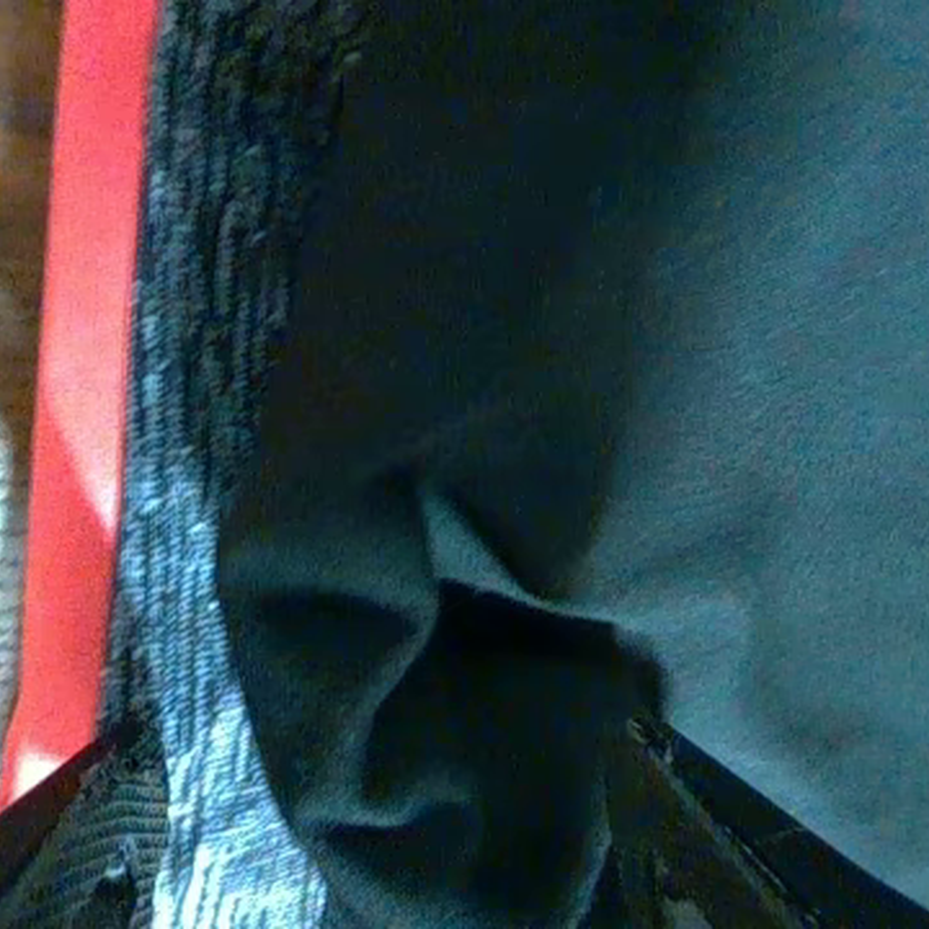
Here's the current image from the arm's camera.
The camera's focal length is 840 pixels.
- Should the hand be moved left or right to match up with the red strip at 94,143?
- left
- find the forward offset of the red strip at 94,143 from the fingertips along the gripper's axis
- 0.026 meters
